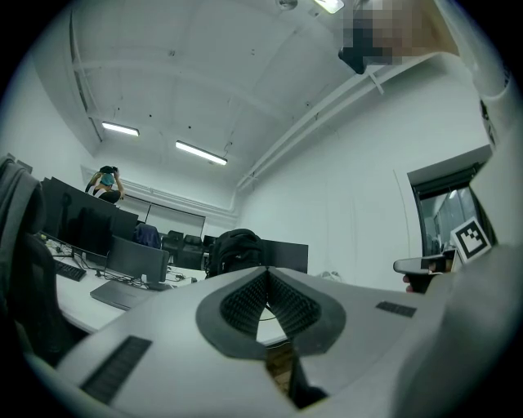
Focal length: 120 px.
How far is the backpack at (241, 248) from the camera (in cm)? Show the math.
True size: about 31.1 cm
Endpoints: (209, 256), (263, 244)
Apparent size = sqrt((263 - 209)^2 + (256 - 244)^2) = 55 px
Depth = focal length * true size / apparent size = 120 * 31.1 / 55 = 67.9 cm
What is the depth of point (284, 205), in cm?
199.6
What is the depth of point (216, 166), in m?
3.294
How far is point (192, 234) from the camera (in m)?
3.319
